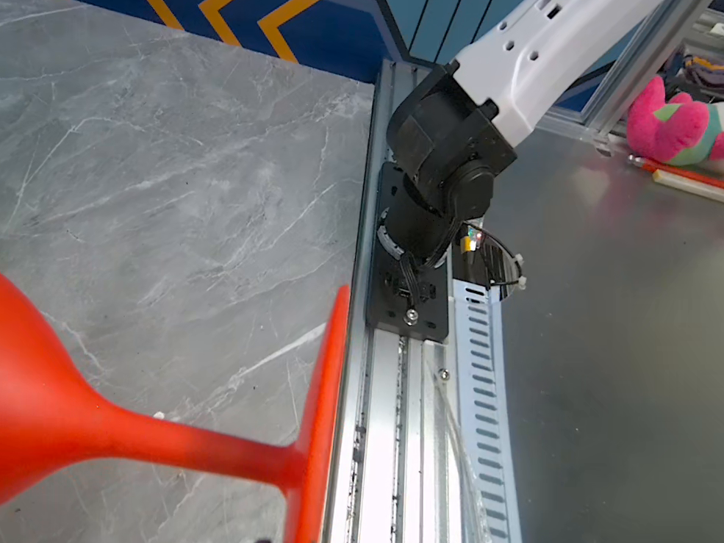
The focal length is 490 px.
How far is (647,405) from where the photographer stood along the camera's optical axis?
0.46 meters

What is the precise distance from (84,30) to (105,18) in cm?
3.9

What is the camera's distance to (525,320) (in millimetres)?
477

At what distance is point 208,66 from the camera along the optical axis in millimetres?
571

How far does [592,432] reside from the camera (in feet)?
1.40

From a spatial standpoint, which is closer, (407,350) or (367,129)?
(407,350)

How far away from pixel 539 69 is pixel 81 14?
534mm

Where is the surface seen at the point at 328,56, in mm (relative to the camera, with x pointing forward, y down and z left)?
(690, -276, 51)

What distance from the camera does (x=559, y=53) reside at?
1.139 feet

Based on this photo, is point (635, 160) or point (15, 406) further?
point (635, 160)

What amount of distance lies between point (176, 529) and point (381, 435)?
0.508ft

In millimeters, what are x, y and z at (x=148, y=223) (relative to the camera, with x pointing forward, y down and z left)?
(412, -39, 190)

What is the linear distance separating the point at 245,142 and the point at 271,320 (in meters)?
0.21

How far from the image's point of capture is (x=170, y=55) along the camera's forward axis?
22.18 inches

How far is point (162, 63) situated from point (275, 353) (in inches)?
14.73

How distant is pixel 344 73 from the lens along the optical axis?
0.70 meters

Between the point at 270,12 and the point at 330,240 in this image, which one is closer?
the point at 330,240

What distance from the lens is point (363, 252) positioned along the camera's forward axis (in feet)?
1.53

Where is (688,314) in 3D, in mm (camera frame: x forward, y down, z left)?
(548, 41, -316)

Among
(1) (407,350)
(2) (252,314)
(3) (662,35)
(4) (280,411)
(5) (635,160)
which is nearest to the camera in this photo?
(4) (280,411)

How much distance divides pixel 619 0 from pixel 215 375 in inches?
13.67

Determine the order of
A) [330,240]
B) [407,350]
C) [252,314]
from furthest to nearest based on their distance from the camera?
[330,240], [407,350], [252,314]

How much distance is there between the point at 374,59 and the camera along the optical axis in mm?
692
